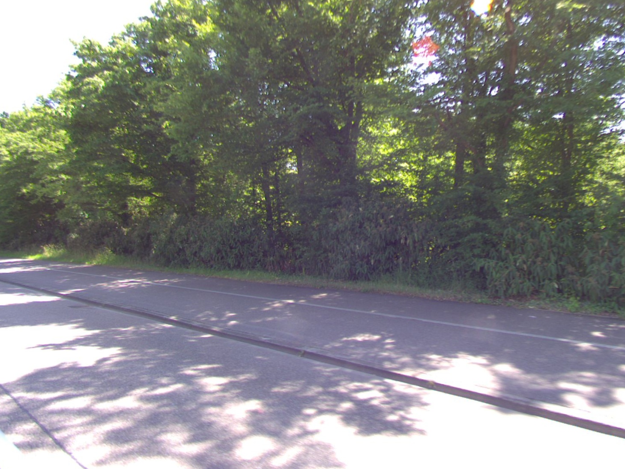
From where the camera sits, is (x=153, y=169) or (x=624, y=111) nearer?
(x=624, y=111)

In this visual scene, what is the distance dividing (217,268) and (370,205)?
7139mm

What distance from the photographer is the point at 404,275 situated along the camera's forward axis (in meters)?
10.9

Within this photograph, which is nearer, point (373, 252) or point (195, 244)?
point (373, 252)

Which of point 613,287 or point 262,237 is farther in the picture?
point 262,237

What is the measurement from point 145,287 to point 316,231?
5255mm

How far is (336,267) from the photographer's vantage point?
11933 mm

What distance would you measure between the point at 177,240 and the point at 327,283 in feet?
29.9

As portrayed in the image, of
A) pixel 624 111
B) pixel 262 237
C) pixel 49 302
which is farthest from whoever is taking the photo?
pixel 262 237

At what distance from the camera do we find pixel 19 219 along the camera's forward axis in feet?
146

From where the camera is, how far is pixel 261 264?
1688 centimetres

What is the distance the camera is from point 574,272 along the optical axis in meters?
8.34

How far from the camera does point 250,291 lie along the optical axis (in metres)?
11.4

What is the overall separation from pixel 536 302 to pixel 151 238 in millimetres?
20081

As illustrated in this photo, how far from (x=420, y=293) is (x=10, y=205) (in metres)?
35.4

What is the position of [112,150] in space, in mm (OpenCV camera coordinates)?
(-9629, -3974, 21237)

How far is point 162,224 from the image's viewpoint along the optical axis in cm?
1947

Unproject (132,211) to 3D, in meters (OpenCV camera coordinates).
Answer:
(-10.61, -1.34, 25.91)

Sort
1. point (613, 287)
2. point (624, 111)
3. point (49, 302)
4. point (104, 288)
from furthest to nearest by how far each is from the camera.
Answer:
point (104, 288) → point (49, 302) → point (624, 111) → point (613, 287)

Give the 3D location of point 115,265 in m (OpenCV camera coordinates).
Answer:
(-9.49, 1.44, 21.23)

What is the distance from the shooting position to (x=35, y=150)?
30.6m

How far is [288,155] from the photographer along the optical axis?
1626cm

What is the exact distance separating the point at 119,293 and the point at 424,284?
26.4 ft
